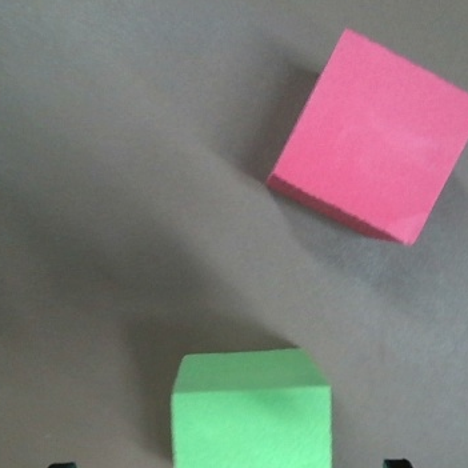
Input: In this frame, does nudging the pink block located at x=383, y=131 right put more distance between it and the gripper? Return a boolean.
Output: true
Input: Which side of the image would the pink block located at x=383, y=131 move toward on its way to the green block located at x=250, y=411, the left or the right?
Output: left
Input: Which vertical direction in the image is the pink block located at x=383, y=131 from the green block located at x=250, y=411? Answer up or down.
Output: up
Input: Would advancing the gripper 3 inches along its pointing direction carry the fingertips beyond the point level with the pink block located at x=383, y=131? Return a boolean.
Output: true
